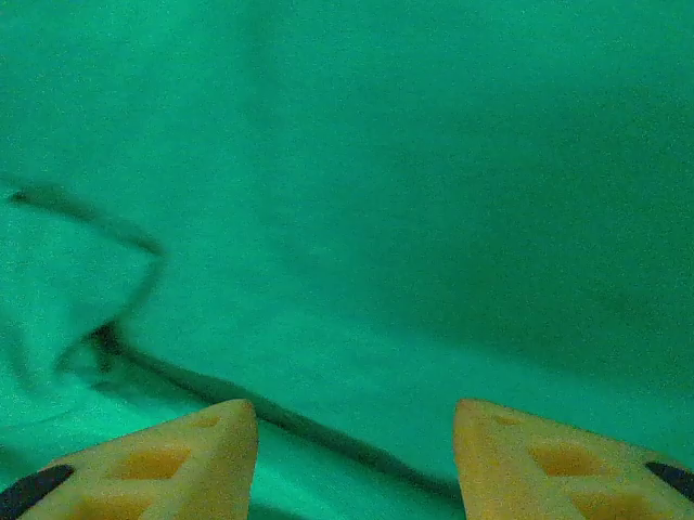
**Question:** How far is the surface at (156, 261) from me, looking through this camera?
**Answer:** 18.9 cm.

**Question:** What margin of depth does the surface at (140, 87) have over the surface at (531, 92)?
**Answer:** 5.3 cm.

**Question:** Is the surface at (452, 484) nearer the camera than the surface at (187, 459) is? Write 1 for yes and 0 for no.
**Answer:** 0

**Question:** Depth to the surface at (449, 384), please.
**Answer:** 14.8 cm.

